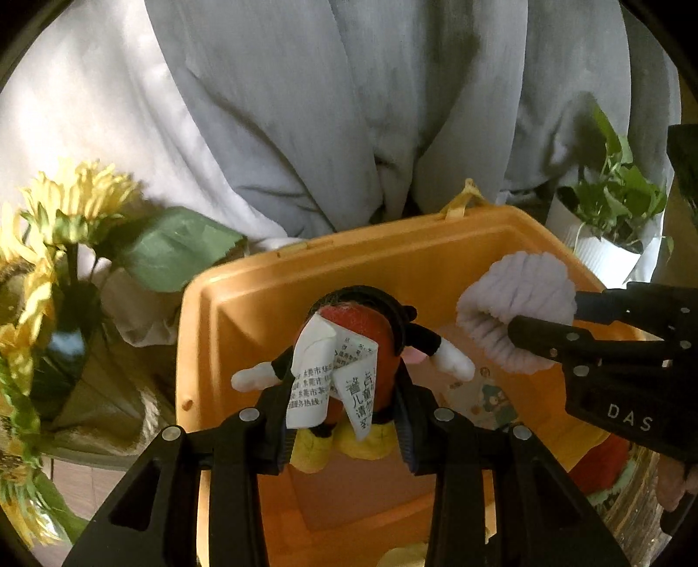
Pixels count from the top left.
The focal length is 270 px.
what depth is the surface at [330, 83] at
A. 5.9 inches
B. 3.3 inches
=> A. 5.9 inches
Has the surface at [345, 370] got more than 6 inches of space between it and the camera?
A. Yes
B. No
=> B. No
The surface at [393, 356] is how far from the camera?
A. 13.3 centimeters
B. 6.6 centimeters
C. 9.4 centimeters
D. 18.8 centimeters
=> C. 9.4 centimeters
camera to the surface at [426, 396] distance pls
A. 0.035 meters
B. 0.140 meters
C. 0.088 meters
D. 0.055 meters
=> C. 0.088 meters
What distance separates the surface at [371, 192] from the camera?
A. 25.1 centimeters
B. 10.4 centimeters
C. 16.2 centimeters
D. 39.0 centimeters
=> A. 25.1 centimeters
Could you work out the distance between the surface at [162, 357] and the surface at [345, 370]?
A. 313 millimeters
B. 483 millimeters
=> A. 313 millimeters
